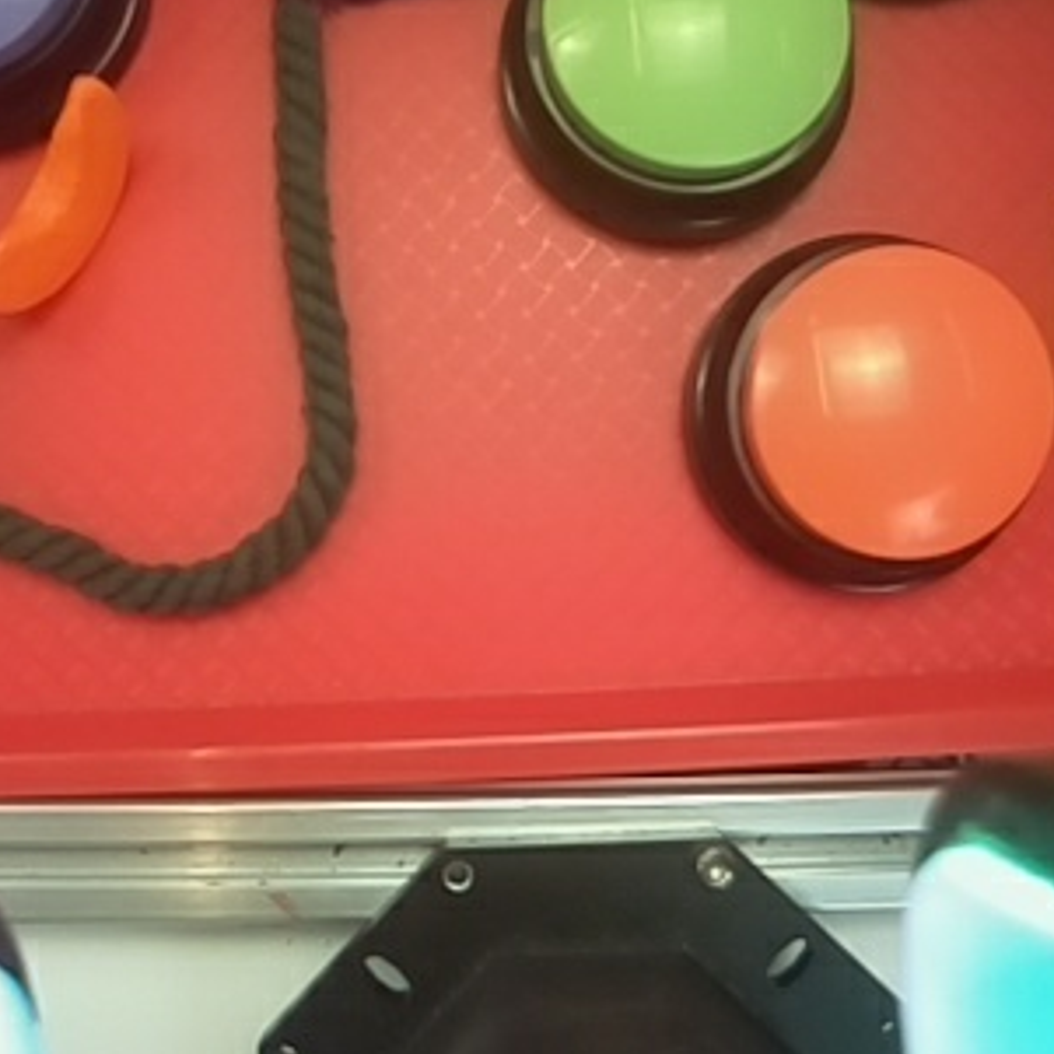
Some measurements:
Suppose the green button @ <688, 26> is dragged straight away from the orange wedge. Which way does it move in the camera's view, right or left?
right

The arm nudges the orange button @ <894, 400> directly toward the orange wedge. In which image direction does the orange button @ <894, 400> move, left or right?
left

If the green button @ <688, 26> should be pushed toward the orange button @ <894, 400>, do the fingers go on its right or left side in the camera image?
left

